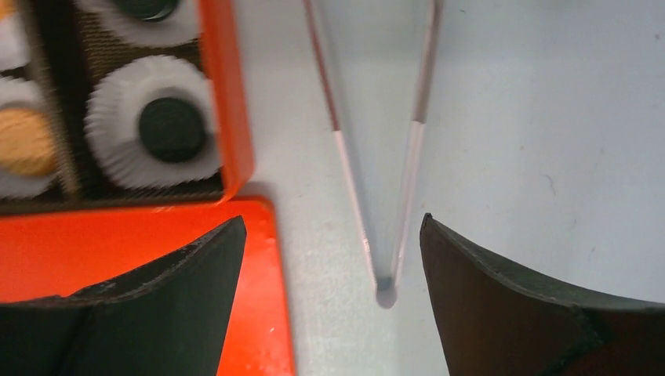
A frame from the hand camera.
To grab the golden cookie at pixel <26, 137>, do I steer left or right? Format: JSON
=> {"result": "left"}
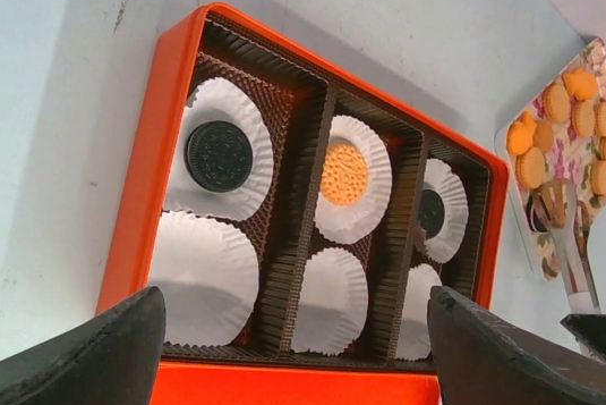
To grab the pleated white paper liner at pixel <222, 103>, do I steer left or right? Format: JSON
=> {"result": "left"}
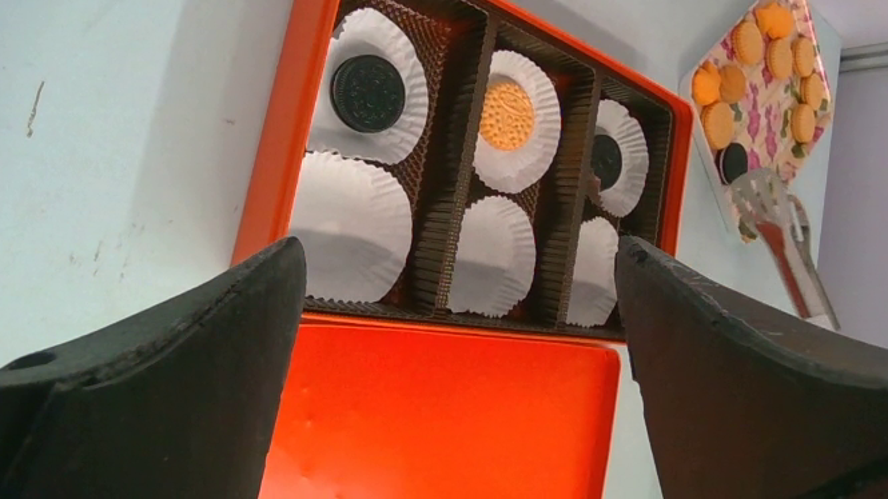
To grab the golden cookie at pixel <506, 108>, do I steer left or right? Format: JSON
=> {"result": "right"}
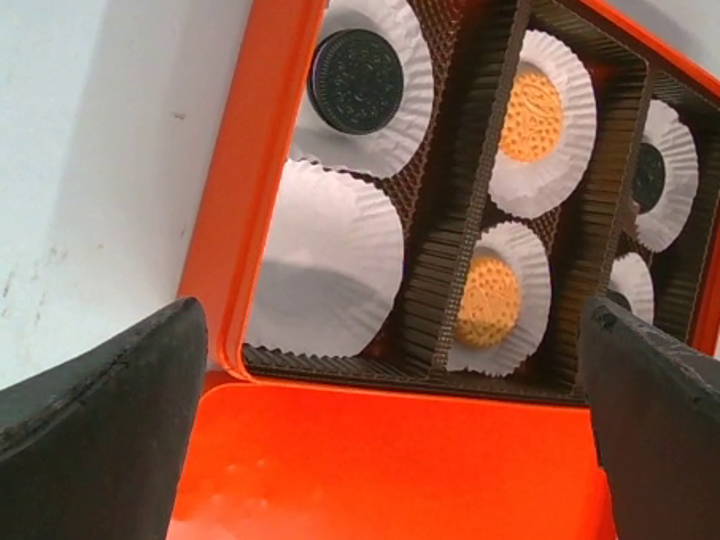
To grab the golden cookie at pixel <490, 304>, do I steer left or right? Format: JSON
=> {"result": "right"}
